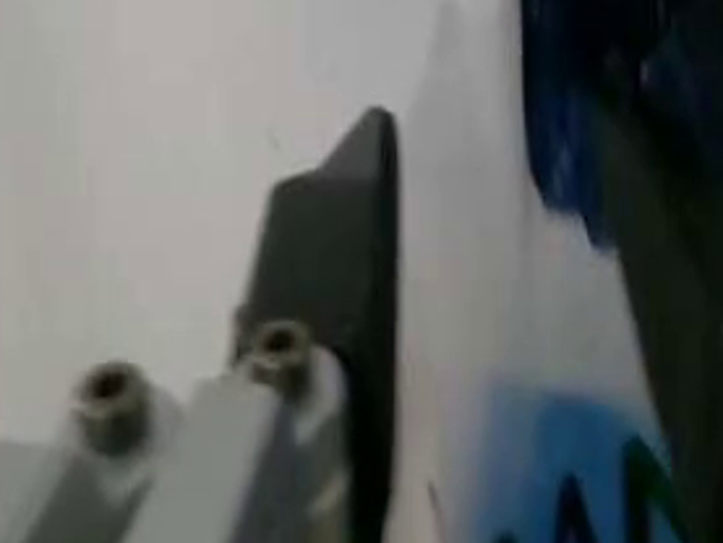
In this image, the depth of the spot at (40, 129) is roughly 34.7 cm.
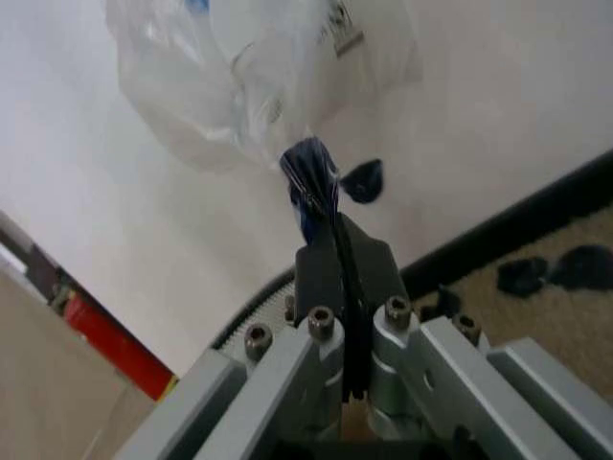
In this image, the depth of the spot at (556, 309) is roughly 35.2 cm.
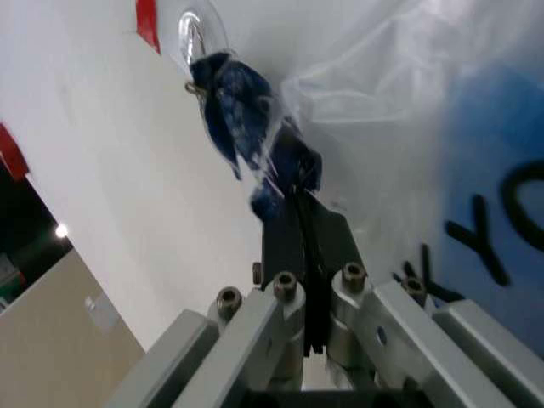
In this image, the depth of the spot at (135, 151) is roughly 28.5 cm.
